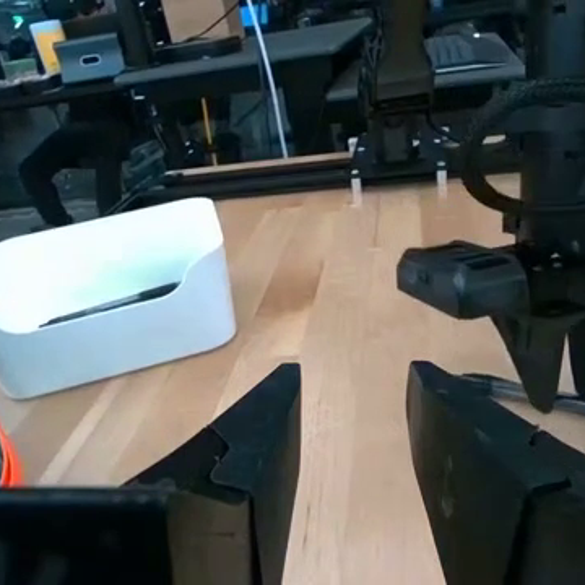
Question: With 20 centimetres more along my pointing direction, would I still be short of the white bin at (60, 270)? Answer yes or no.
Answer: Yes

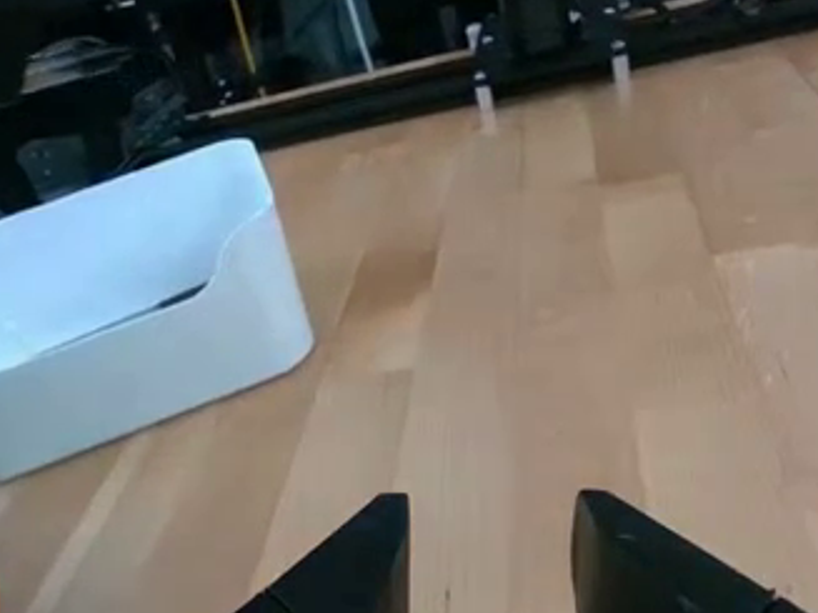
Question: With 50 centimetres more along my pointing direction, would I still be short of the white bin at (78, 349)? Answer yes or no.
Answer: No

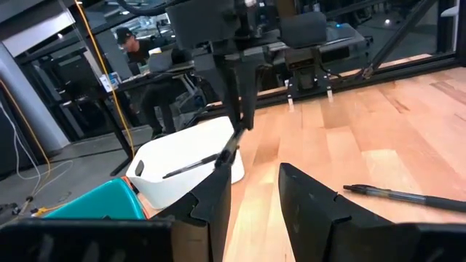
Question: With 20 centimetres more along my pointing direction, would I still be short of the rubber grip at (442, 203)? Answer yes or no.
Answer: No

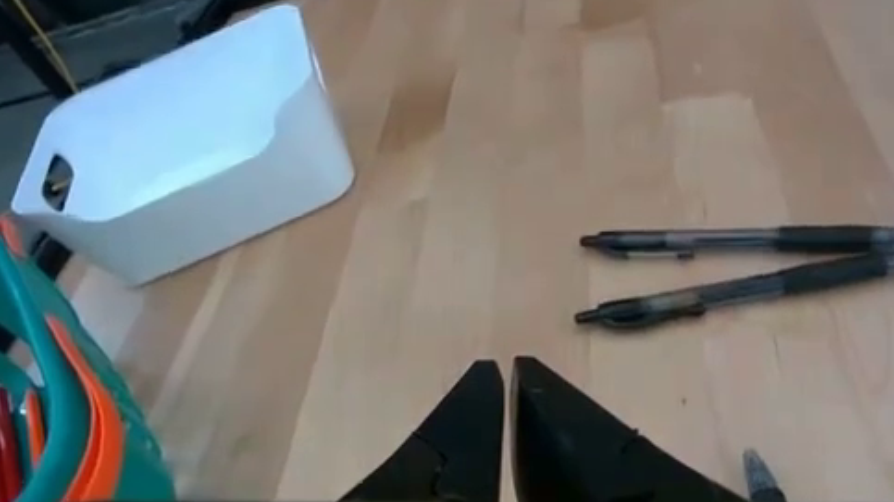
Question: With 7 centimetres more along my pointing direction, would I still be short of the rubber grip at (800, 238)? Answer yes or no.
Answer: Yes

